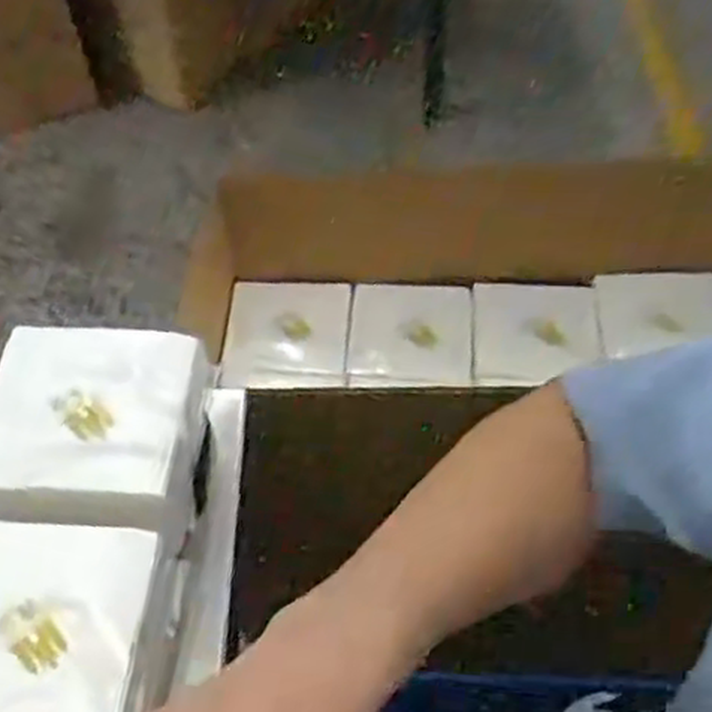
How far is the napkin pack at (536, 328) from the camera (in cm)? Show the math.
Endpoints: (473, 335), (599, 335)
True size ≈ 12.3 cm
Size in the image = 599 - 473 = 126 px
Focal length ≈ 950 px
Depth = focal length * true size / size in the image = 950 * 12.3 / 126 = 92.7 cm
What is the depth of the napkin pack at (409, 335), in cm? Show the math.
Endpoints: (349, 335), (471, 335)
True size ≈ 11.9 cm
Size in the image = 471 - 349 = 122 px
Depth = focal length * true size / size in the image = 950 * 11.9 / 122 = 92.7 cm
